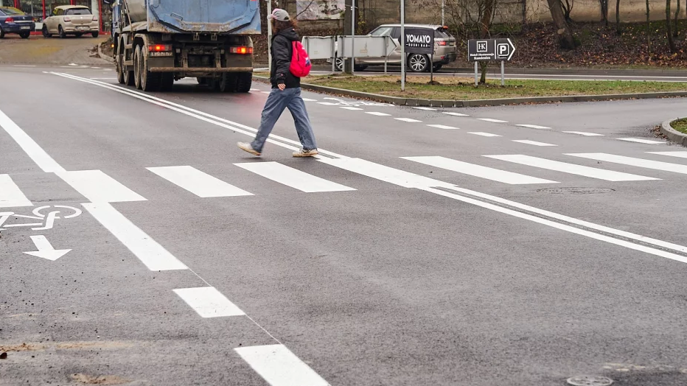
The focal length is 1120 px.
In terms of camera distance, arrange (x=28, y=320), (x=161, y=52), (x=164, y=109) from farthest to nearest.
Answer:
1. (x=161, y=52)
2. (x=164, y=109)
3. (x=28, y=320)

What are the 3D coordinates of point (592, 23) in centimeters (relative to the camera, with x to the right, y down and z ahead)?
(925, -632, 4170)

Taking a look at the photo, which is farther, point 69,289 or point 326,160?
point 326,160

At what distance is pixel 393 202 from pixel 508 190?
1357 millimetres

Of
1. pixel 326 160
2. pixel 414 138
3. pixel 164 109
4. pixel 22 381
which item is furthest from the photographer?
pixel 164 109

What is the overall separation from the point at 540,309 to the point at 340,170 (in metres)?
6.62

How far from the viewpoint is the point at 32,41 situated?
52097mm

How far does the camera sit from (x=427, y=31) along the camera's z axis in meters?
30.5

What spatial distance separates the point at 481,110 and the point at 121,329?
1624 cm

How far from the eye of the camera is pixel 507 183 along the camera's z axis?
11603mm

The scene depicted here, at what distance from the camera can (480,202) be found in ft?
33.9

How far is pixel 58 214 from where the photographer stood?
969 cm

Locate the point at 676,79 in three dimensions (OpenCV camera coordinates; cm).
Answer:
(883, -301, 2984)

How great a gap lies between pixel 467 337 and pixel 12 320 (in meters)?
2.52

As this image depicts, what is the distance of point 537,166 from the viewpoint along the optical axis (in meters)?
13.1

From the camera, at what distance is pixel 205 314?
20.7ft

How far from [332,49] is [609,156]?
64.0ft

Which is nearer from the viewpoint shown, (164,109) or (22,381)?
(22,381)

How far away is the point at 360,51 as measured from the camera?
32281mm

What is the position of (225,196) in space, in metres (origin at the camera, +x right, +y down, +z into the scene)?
(-1.14, 0.03, 10.79)

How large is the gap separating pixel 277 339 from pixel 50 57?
3983 cm

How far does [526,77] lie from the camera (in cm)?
3112

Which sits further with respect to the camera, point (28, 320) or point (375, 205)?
point (375, 205)
